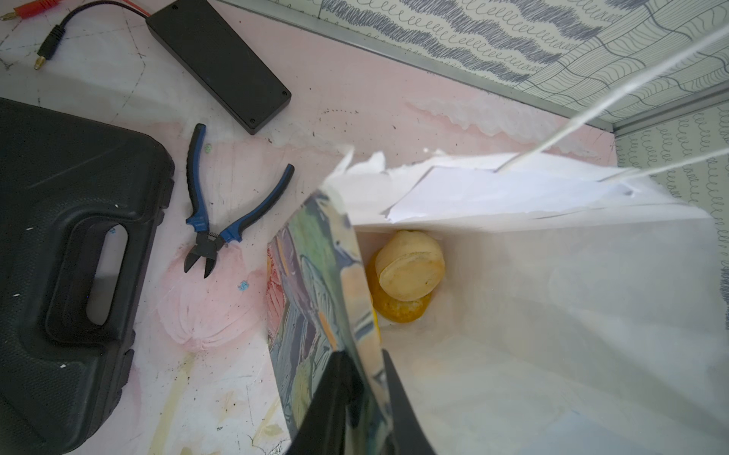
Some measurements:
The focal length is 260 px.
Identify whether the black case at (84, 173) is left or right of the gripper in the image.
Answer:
left
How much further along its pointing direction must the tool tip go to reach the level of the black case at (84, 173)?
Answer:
5 inches
